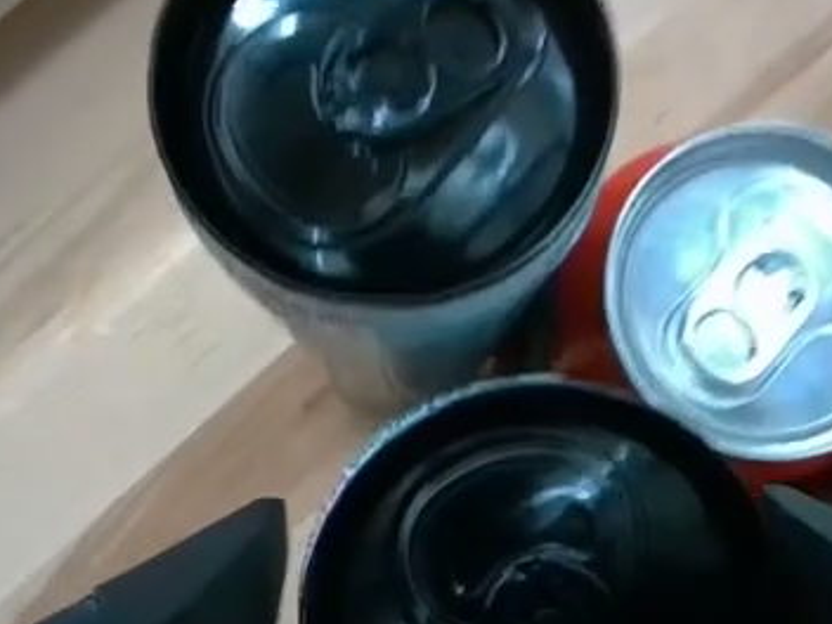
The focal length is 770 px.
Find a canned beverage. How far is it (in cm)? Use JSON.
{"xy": [386, 102], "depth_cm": 8.9}
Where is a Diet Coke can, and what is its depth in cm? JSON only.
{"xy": [769, 308], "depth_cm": 12.1}
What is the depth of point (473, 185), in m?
0.09
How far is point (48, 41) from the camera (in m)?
0.25
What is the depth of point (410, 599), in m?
0.09
